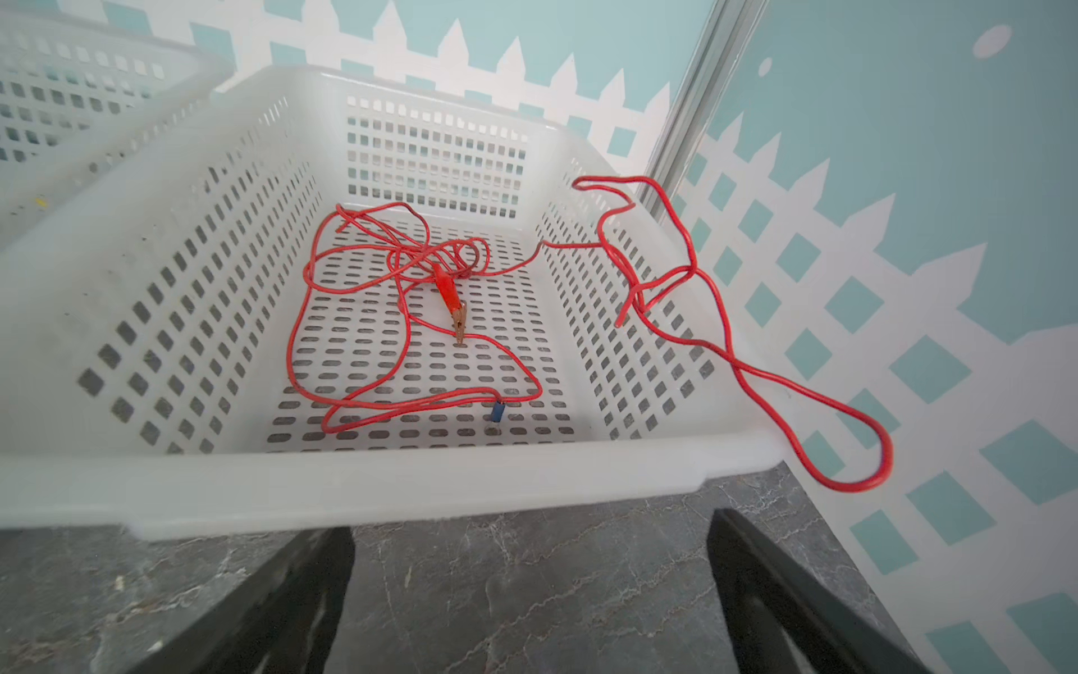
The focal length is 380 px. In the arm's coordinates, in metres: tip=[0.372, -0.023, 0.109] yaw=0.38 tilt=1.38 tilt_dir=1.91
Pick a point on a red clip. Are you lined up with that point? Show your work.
Red clip: at (458, 310)
Spot straight below the gripper: (469, 655)
Offset right in the image ≈ -0.034 m
Offset up in the image ≈ 0.175 m
Image right, in the arm's axes = (cos(yaw), sin(yaw)) = (cos(0.38), sin(0.38)) = (0.929, 0.371)
Image up, in the arm's axes = (-sin(yaw), cos(yaw)) = (-0.371, 0.929)
Move = offset right × image right + offset up × image up = -0.034 × (0.929, 0.371) + 0.175 × (-0.371, 0.929) = (-0.097, 0.150) m
Target = tip + move = (0.372, -0.023) + (-0.097, 0.150) = (0.275, 0.127) m
Distance to move = √((-0.097)² + 0.150²) = 0.179 m
Lined up (within 0.02 m)? 0.179 ≥ 0.02, so no
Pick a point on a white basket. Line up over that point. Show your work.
White basket: at (151, 288)
Spot straight below the gripper: (469, 655)
Offset right in the image ≈ -0.141 m
Offset up in the image ≈ 0.076 m
Image right, in the arm's axes = (cos(yaw), sin(yaw)) = (cos(0.38), sin(0.38)) = (0.929, 0.371)
Image up, in the arm's axes = (-sin(yaw), cos(yaw)) = (-0.371, 0.929)
Move = offset right × image right + offset up × image up = -0.141 × (0.929, 0.371) + 0.076 × (-0.371, 0.929) = (-0.159, 0.018) m
Target = tip + move = (0.372, -0.023) + (-0.159, 0.018) = (0.213, -0.005) m
Distance to move = √((-0.159)² + 0.018²) = 0.160 m
Already lined up (within 0.02 m)? 0.160 ≥ 0.02, so no
